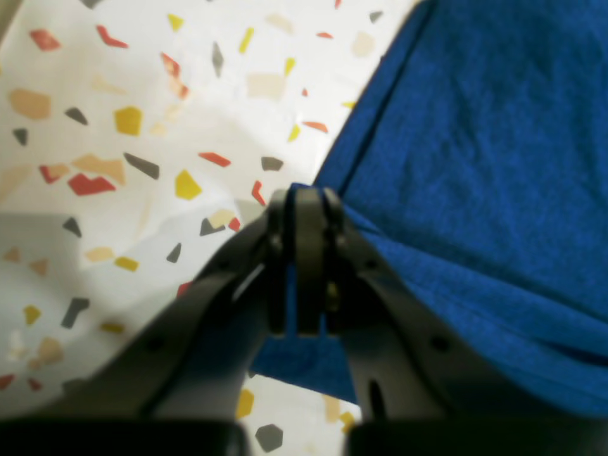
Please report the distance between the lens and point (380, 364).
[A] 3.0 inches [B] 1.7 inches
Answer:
A
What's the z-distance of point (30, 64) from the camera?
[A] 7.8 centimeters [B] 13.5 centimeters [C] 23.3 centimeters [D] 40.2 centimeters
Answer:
B
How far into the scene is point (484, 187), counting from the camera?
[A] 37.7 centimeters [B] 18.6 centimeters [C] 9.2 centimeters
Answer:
B
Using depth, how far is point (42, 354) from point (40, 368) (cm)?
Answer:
0.6 centimeters
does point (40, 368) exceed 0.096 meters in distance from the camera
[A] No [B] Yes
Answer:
B
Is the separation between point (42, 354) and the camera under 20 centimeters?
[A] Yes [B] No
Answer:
A
